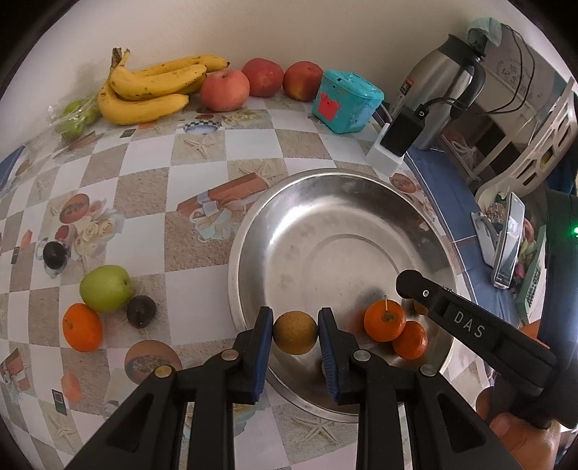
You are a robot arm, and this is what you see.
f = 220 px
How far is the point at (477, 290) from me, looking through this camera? 24.9 cm
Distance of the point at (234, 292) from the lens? 14.4 cm
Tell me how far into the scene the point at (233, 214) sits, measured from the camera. 20.3 cm
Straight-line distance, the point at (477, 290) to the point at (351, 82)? 35.6 cm
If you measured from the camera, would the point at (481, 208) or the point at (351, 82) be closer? The point at (351, 82)
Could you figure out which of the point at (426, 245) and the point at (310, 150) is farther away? The point at (310, 150)
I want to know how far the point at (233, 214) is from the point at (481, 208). 51.6 cm
